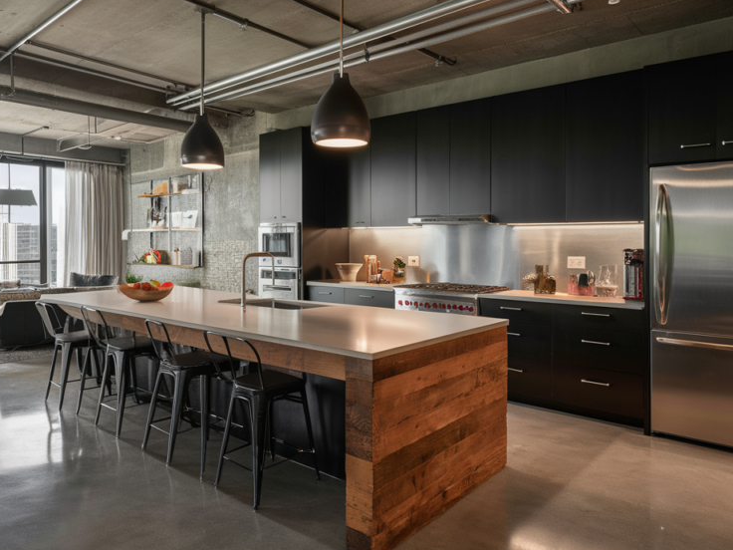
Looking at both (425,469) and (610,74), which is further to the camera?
(610,74)

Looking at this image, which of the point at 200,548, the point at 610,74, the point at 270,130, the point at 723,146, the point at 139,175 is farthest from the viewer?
the point at 139,175

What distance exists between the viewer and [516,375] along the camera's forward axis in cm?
499

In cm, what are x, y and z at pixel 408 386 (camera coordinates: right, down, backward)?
(19, 53, -269)

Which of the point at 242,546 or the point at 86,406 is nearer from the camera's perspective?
the point at 242,546

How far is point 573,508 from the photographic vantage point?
10.0 feet

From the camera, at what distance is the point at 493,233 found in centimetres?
576

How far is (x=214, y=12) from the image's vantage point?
4.23m

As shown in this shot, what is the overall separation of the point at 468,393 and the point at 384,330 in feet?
1.97

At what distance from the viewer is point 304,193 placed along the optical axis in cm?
655

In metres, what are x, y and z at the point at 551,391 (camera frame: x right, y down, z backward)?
(1.51, 0.96, -4.79)

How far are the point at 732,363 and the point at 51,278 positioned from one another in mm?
10657

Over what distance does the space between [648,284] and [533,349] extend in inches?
40.7

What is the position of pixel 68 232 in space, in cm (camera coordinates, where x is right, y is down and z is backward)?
(-557, -79, -1002)

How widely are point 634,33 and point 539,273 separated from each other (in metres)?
2.14

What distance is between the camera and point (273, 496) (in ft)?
10.0

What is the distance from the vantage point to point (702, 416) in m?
4.10

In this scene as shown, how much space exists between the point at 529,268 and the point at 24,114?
707cm

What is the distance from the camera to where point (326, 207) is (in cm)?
680

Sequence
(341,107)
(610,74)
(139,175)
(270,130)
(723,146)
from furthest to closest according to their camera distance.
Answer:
(139,175) > (270,130) > (610,74) > (723,146) > (341,107)

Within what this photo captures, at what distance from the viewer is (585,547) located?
2.66m

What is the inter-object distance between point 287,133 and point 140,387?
345cm

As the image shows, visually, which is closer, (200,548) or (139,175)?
(200,548)
